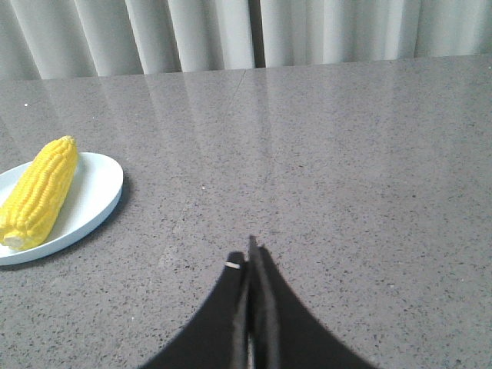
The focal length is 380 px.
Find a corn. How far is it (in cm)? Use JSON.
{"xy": [29, 211], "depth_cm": 36.3}
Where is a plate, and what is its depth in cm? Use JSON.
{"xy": [94, 192], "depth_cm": 44.3}
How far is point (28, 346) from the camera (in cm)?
28.8
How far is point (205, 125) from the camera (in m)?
0.57
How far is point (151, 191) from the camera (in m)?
0.44
